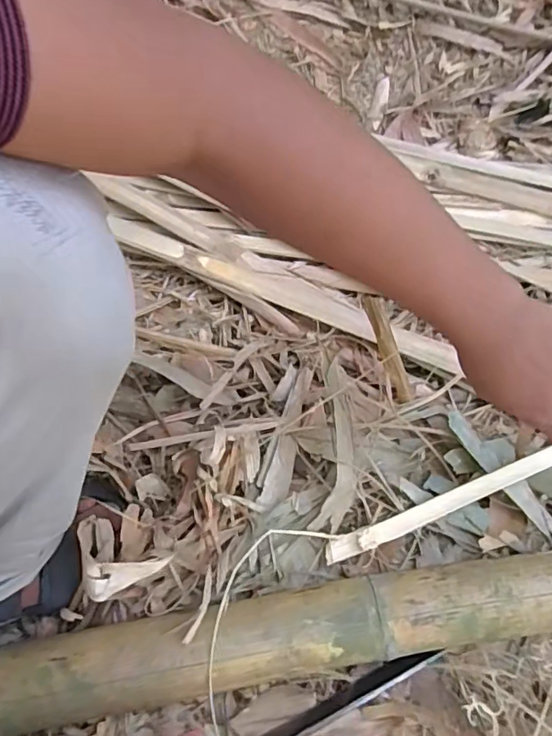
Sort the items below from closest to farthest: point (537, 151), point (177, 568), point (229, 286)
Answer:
point (177, 568) < point (229, 286) < point (537, 151)

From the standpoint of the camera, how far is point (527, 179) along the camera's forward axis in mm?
669

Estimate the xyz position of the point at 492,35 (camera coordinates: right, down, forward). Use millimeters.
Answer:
(312, -480, 714)

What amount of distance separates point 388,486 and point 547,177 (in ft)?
1.560

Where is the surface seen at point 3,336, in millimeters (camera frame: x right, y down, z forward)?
(-96, -12, 185)

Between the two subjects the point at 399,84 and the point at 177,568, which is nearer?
the point at 177,568

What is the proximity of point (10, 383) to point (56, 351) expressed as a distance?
0.065 feet

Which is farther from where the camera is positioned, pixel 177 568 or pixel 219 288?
pixel 219 288

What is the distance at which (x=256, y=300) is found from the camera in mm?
565

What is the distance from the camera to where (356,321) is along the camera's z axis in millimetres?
569

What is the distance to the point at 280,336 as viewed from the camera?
1.857 ft

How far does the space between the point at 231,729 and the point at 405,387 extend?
1.113 ft

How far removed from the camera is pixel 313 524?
1.599 feet

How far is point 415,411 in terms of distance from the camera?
0.550 meters

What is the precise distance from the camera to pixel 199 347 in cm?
56.0

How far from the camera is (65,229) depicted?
199 mm

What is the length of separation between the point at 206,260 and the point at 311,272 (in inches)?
4.83

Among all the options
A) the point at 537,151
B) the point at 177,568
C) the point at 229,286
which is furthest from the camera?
the point at 537,151

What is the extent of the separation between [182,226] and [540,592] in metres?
0.505

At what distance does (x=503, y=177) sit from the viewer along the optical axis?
66.5 centimetres

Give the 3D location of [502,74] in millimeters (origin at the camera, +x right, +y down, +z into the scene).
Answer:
(328, -427, 722)

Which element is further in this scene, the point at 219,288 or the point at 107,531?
the point at 219,288

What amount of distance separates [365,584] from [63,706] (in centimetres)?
25.5
